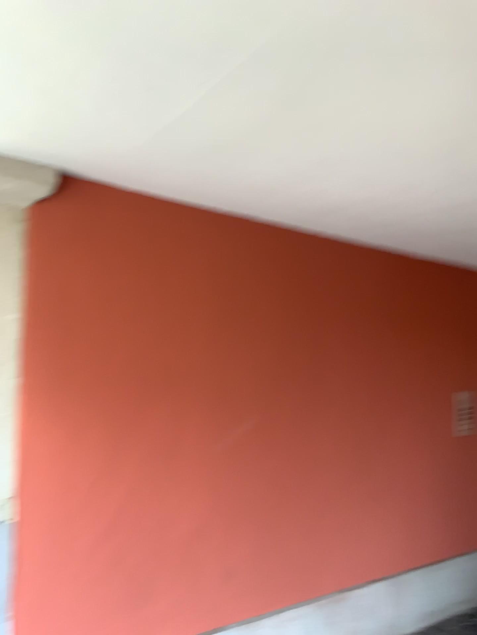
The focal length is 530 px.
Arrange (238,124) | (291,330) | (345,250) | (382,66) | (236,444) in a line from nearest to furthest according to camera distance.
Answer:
(382,66) → (238,124) → (236,444) → (291,330) → (345,250)

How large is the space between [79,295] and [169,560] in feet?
3.67

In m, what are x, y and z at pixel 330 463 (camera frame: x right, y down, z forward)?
(0.46, 0.74, 2.67)

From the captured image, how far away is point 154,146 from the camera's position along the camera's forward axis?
5.63 feet

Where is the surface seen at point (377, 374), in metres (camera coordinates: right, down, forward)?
(0.75, 0.32, 2.90)

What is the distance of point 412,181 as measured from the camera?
1.97m

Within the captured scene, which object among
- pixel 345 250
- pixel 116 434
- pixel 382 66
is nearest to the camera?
pixel 382 66

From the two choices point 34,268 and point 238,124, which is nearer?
point 238,124

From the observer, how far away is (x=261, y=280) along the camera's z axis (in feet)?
8.16

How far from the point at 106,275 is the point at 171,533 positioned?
107cm

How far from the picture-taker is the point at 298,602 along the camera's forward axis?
98.0 inches

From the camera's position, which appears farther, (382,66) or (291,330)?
(291,330)

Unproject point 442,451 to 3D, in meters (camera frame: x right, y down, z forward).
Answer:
(1.21, 0.81, 3.17)

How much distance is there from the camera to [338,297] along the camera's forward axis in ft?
9.06

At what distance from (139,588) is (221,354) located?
0.98 metres

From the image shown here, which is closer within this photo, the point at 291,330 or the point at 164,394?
the point at 164,394

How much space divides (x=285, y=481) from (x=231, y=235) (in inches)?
46.3

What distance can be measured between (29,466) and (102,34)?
1418 millimetres

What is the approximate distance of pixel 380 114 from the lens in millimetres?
1473

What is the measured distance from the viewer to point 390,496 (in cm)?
289

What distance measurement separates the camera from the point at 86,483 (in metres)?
1.98

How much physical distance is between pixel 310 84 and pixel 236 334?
4.17 feet

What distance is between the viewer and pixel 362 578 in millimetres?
2725
